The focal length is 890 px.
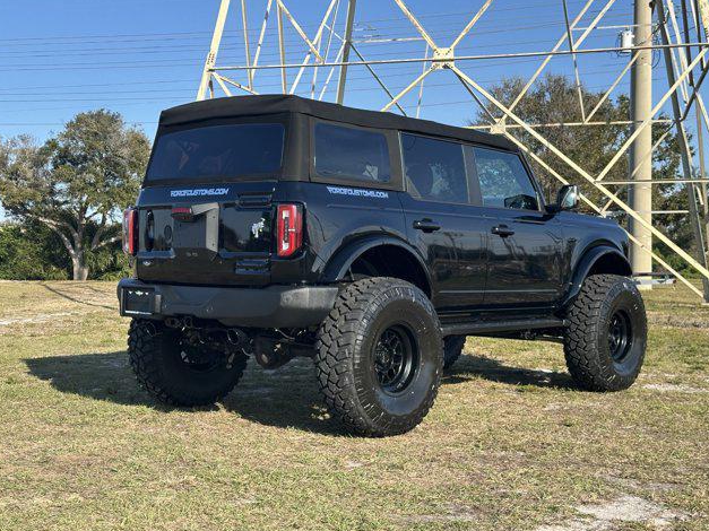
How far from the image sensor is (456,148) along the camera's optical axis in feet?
22.9

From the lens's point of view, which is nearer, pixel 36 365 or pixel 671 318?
pixel 36 365

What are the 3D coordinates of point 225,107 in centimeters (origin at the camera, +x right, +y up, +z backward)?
(-89, 109, -614)

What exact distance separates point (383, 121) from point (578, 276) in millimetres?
2520

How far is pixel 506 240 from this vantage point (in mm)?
6955

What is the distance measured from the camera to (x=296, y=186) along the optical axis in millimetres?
5514

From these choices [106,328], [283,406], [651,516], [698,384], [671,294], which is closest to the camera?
[651,516]

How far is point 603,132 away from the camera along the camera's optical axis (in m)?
41.1

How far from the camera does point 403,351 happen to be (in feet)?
19.7

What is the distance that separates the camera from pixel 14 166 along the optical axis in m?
46.4

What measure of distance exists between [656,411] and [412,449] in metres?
2.34

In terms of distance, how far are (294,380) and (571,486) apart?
400 centimetres

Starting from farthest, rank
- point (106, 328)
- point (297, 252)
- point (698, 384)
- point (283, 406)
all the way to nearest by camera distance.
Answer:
point (106, 328) → point (698, 384) → point (283, 406) → point (297, 252)

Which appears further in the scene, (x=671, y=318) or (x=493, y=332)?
(x=671, y=318)

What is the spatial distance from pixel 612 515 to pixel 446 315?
2.83m

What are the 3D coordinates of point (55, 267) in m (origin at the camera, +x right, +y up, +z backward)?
(-15.06, -0.09, -44.63)

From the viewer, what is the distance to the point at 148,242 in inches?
243

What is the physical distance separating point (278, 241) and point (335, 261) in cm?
40

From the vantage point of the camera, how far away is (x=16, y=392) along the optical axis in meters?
7.14

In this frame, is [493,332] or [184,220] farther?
[493,332]

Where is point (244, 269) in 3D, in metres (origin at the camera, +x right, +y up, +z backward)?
(-0.69, -0.02, -5.55)

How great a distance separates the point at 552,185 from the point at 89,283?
19.2 m

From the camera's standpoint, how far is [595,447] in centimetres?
539
